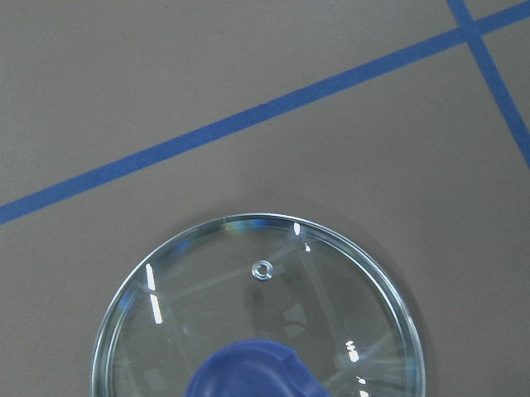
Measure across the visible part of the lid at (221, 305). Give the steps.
Physical span: about 16.6 cm
Edge pixels: (110, 305), (404, 305)
Apparent span = 404 - 110 = 294 px
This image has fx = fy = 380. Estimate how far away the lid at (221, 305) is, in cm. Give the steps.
Depth = focal length * physical span / apparent span = 380 * 16.6 / 294 = 21.5 cm
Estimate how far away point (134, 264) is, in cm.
21.9
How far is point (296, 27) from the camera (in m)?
0.234
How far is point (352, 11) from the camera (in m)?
0.236
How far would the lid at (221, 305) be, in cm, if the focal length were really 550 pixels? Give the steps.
Depth = focal length * physical span / apparent span = 550 * 16.6 / 294 = 31.1 cm
